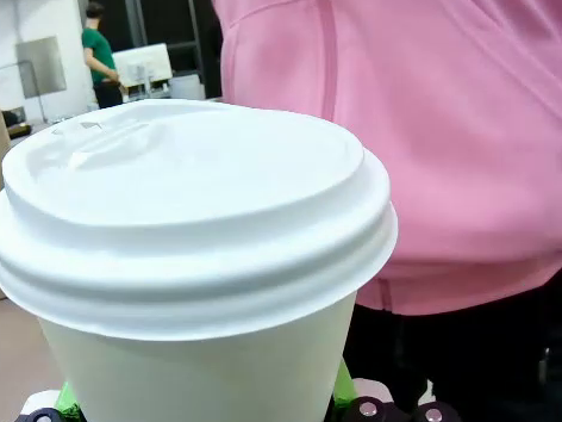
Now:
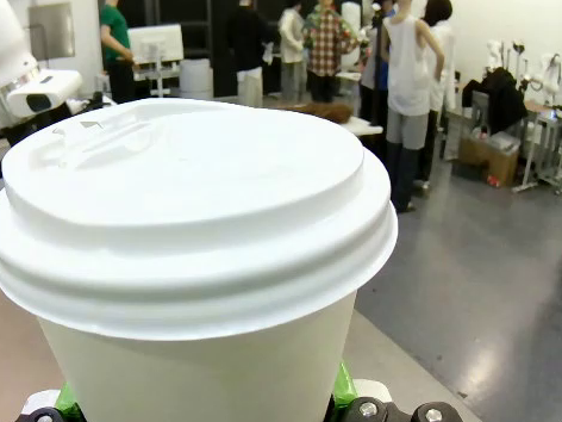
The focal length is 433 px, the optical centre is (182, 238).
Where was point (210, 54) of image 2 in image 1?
[200, 73]
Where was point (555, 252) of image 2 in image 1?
out of view
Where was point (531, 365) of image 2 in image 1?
out of view
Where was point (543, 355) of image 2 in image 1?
out of view
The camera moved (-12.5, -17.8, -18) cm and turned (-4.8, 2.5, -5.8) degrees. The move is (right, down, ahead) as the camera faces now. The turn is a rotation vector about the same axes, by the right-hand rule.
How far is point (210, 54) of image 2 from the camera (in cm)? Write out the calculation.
Same point in image 1: (200, 73)
Lens distortion: too large to triangulate
Estimated depth ≈ 641.6 cm
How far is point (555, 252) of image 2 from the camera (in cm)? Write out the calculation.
Same point in image 1: out of view, so can't triangulate
Estimated depth ≈ 233.5 cm
